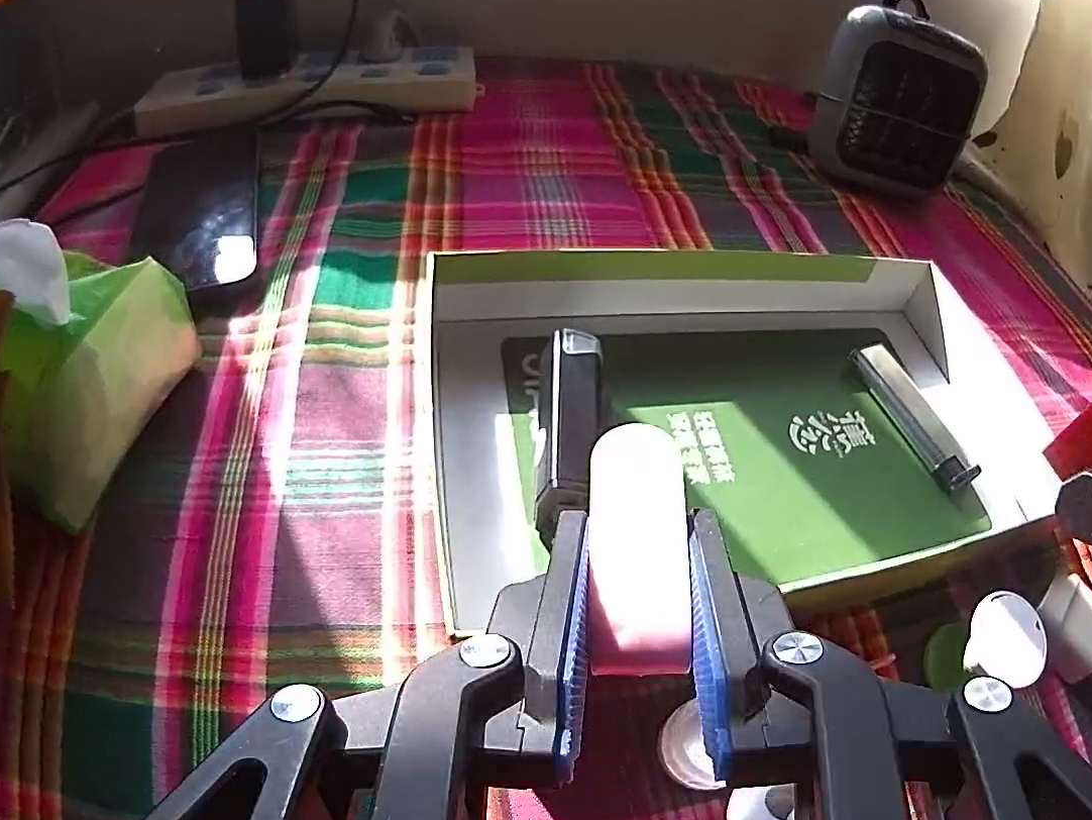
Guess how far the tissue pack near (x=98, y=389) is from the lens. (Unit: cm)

roughly 14.9 cm

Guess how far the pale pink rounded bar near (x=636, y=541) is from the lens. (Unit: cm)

roughly 11.2 cm

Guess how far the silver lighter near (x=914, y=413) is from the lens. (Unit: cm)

roughly 24.6 cm

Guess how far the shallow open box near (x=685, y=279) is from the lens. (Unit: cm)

roughly 26.1 cm

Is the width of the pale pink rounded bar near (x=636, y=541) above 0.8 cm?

yes

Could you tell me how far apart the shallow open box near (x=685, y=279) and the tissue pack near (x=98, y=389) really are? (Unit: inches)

roughly 9.1 in

